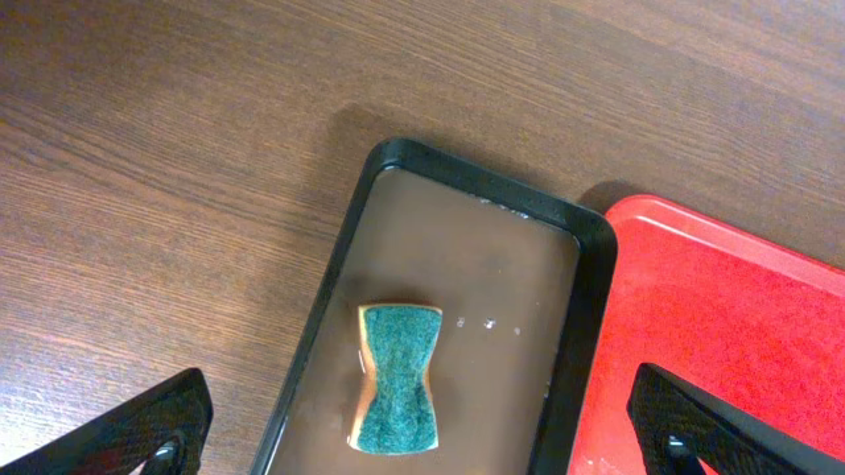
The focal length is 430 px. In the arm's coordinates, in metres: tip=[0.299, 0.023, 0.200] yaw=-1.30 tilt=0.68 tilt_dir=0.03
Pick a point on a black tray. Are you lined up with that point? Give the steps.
Black tray: pixel (400, 152)
Where the gripper would land, going straight down: (366, 348)
Gap right in the image ≈ 0.020 m
Gap up in the image ≈ 0.135 m
Image right, in the arm's axes = (cos(yaw), sin(yaw)) = (cos(-1.30), sin(-1.30)) = (0.267, -0.964)
Image up, in the arm's axes = (-sin(yaw), cos(yaw)) = (0.964, 0.267)
Move = gap right × image right + gap up × image up = 0.020 × (0.267, -0.964) + 0.135 × (0.964, 0.267) = (0.135, 0.017) m
Target = tip + move = (0.299, 0.023) + (0.135, 0.017) = (0.434, 0.040) m
Length of the move = √(0.135² + 0.017²) = 0.136 m
Lined up (within 0.02 m)? 0.136 ≥ 0.02, so no
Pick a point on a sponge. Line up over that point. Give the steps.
Sponge: pixel (394, 424)
Where the gripper would land, going straight down: (366, 348)
Gap right in the image ≈ 0.017 m
Gap up in the image ≈ -0.044 m
Image right, in the arm's axes = (cos(yaw), sin(yaw)) = (cos(-1.30), sin(-1.30)) = (0.267, -0.964)
Image up, in the arm's axes = (-sin(yaw), cos(yaw)) = (0.964, 0.267)
Move = gap right × image right + gap up × image up = 0.017 × (0.267, -0.964) + (-0.044) × (0.964, 0.267) = (-0.038, -0.028) m
Target = tip + move = (0.299, 0.023) + (-0.038, -0.028) = (0.261, -0.005) m
Length of the move = √((-0.038)² + (-0.028)²) = 0.047 m
Lined up before moving (within 0.02 m)? 0.047 ≥ 0.02, so no
